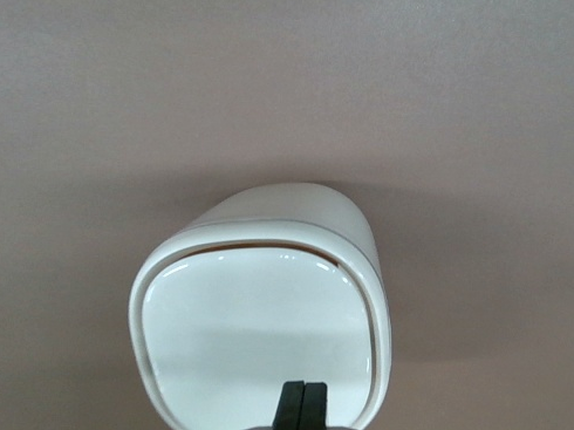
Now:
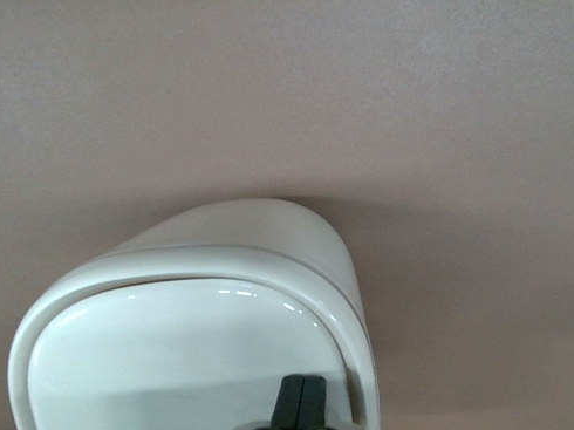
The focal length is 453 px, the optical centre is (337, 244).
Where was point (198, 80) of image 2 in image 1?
[250, 83]
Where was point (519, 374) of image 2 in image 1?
[508, 331]
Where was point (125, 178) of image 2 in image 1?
[188, 163]
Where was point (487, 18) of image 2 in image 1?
[490, 36]
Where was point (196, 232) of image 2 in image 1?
[262, 209]
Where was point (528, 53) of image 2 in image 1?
[523, 65]
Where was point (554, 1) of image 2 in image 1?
[545, 24]
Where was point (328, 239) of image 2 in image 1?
[356, 216]
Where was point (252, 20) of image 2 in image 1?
[296, 35]
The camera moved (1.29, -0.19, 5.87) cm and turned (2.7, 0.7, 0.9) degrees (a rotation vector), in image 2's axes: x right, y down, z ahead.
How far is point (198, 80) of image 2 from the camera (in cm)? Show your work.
Match in image 1: (250, 83)
Lens distortion: small
With the camera's turn undone = (250, 83) rotated by (-2.7, -0.7, -0.9) degrees = (243, 108)
Parallax in x = 243 - 198 = 45 px
Pixels from centre = 243 - 337 = -94 px
Depth = (focal length * move right - pixels from centre * move ahead) / parallax = (453 * 1.29 - (-94) * 5.87) / 45 = (584.37 - (-551.78)) / 45 = 1136.15 / 45 = 25.2 cm
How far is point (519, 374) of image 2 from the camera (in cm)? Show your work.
Match in image 1: (508, 331)
Lens distortion: small
With the camera's turn undone = (508, 331) rotated by (-2.7, -0.7, -0.9) degrees = (505, 350)
Parallax in y = 350 - 374 = -24 px
Pixels from centre = 350 - 244 = 106 px
Depth = (focal length * move down - pixels from centre * move ahead) / parallax = (453 * (-0.19) - 106 * 5.87) / (-24) = (-86.07 - 622.22) / (-24) = -708.29 / (-24) = 29.5 cm
